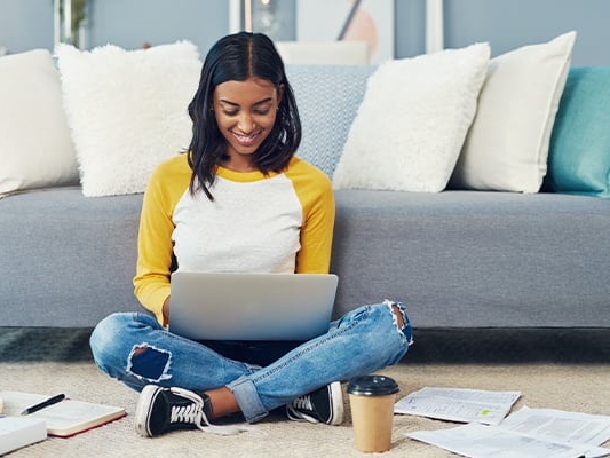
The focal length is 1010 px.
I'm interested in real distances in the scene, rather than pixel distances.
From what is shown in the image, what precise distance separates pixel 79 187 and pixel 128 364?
990 mm

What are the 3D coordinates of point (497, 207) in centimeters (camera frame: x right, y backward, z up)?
(47, -249, 5)

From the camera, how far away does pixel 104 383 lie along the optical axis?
236 cm

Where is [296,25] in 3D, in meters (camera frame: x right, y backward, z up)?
(-0.04, -5.63, 1.13)

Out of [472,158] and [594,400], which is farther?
[472,158]

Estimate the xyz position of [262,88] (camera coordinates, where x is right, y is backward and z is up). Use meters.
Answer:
(-0.09, -2.13, 0.29)

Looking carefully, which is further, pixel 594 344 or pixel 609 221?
pixel 594 344

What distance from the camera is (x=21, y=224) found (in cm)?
244

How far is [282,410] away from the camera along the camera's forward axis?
2097mm

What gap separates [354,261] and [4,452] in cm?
101

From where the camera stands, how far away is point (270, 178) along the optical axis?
2.20m

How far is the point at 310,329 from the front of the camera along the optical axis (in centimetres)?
198

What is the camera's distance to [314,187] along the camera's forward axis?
2.20 metres

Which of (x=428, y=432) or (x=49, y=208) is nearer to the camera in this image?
(x=428, y=432)

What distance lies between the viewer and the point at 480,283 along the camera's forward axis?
8.08 ft

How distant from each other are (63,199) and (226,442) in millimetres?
916

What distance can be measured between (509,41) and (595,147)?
3.10m

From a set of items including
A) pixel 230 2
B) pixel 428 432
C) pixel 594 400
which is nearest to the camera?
pixel 428 432

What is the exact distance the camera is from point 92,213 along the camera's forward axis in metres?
2.45

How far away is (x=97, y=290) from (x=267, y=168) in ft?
1.85

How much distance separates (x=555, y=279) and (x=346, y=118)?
33.0 inches

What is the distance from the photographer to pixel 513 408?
2136mm

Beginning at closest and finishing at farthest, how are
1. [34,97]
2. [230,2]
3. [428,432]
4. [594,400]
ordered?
1. [428,432]
2. [594,400]
3. [34,97]
4. [230,2]
